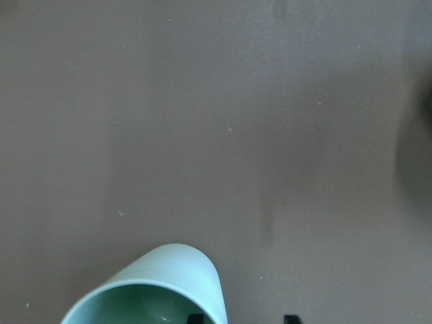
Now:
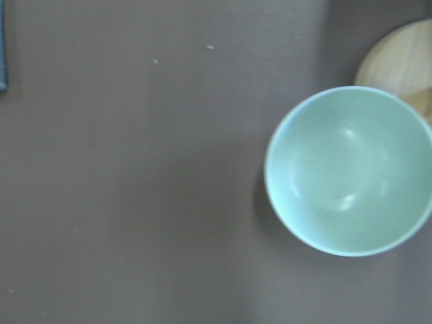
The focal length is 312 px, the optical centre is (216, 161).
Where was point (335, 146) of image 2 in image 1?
out of view
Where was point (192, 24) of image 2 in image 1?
out of view
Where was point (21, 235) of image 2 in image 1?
[33, 221]
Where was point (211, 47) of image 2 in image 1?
out of view
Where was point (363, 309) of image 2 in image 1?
out of view
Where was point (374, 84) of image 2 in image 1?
out of view
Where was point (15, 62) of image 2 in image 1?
out of view
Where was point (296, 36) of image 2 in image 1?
out of view
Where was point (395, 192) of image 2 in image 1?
out of view
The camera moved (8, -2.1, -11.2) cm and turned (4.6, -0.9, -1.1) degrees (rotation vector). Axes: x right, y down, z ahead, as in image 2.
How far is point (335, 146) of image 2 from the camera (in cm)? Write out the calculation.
In image 1: out of view, so can't triangulate
Depth by eye ≈ 30.0 cm
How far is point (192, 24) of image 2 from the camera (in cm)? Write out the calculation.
In image 1: out of view, so can't triangulate
Depth by eye ≈ 31.8 cm
